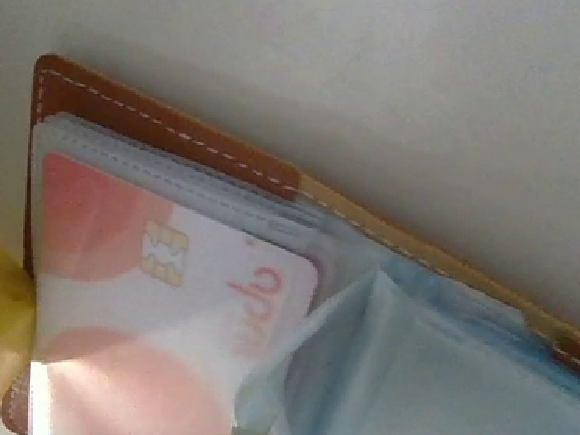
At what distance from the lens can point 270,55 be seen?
10.9cm

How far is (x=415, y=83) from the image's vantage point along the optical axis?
103 millimetres

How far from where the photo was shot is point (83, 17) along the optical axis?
0.118 metres

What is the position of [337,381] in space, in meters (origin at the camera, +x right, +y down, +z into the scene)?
(0.009, 0.030, 0.112)

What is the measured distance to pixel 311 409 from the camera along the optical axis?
114 millimetres

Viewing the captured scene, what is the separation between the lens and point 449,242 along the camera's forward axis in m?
0.109

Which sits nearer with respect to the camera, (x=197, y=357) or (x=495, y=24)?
(x=495, y=24)

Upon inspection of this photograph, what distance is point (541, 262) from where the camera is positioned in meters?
0.106

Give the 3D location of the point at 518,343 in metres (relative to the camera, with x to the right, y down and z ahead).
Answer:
(0.037, 0.021, 0.104)

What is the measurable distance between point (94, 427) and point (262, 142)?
0.250 feet

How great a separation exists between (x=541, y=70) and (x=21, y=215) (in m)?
0.111

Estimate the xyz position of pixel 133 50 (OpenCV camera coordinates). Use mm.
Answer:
(-30, -32, 117)

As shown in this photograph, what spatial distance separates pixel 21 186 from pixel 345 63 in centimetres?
7.9

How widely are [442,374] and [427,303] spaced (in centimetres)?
1.3

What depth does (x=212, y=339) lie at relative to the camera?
0.115m

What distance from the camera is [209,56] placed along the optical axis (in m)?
0.113

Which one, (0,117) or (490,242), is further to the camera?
(0,117)

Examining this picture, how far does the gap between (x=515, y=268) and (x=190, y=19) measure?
7.2cm

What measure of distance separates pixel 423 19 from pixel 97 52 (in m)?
0.062

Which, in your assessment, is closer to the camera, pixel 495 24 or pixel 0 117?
pixel 495 24

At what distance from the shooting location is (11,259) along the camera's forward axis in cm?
13.4
